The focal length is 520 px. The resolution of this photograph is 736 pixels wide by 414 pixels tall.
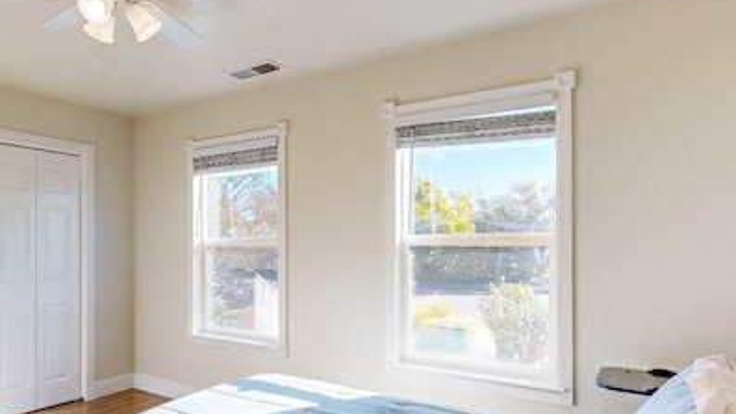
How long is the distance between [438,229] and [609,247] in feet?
2.94

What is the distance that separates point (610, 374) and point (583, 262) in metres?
0.57

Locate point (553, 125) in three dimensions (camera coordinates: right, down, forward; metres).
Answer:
(0.94, -0.41, 2.92)

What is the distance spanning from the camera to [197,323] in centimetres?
410

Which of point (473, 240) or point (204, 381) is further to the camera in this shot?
point (204, 381)

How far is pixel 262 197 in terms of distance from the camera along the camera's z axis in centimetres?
392

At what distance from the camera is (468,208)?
313 centimetres

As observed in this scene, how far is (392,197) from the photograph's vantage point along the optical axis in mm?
3277

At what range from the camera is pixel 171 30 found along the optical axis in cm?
232

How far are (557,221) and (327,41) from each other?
159cm

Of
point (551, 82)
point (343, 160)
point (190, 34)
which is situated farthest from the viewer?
point (343, 160)

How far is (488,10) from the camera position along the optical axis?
2.77 meters

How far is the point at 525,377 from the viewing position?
115 inches

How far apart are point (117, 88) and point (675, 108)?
11.3ft

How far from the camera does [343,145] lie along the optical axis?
3.49 m

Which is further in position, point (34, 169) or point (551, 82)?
point (34, 169)

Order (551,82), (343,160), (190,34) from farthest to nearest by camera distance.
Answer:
(343,160), (551,82), (190,34)

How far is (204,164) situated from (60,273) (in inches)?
57.6

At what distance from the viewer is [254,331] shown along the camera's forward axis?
3903mm

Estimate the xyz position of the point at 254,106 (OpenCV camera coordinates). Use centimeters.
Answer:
(-86, -74, 388)

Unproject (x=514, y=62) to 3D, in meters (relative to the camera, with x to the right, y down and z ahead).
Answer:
(0.76, -0.77, 3.01)

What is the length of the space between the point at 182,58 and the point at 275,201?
119 cm

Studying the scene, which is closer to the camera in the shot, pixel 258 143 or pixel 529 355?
pixel 529 355
